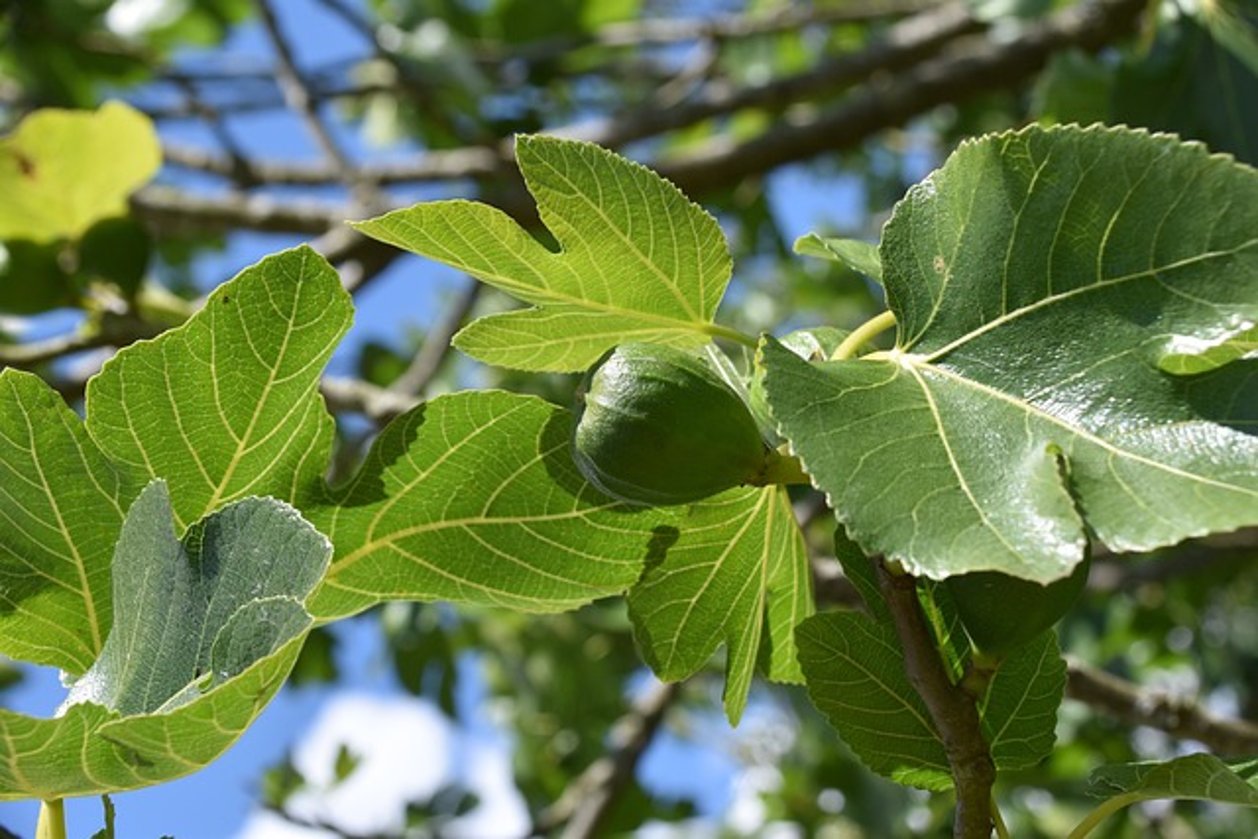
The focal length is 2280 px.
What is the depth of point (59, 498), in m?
0.51
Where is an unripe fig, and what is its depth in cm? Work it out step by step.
Position in the image: (663, 429)
Edges: (576, 399), (767, 462)
Size in the image = sqrt((767 - 576)^2 + (462 - 399)^2) = 201 px
Physical size: about 4.3 cm
Distance from the camera = focal length * physical size / size in the image = 2280 * 4.3 / 201 = 48.8 cm
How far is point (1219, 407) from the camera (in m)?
0.47
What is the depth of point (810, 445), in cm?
46.4
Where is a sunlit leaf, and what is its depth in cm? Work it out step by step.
Position in the image: (592, 268)
Edges: (356, 224), (726, 272)
Size in the image = sqrt((726 - 356)^2 + (272 - 224)^2) = 373 px
Physical size: about 8.5 cm
Distance from the camera = focal length * physical size / size in the image = 2280 * 8.5 / 373 = 52.0 cm
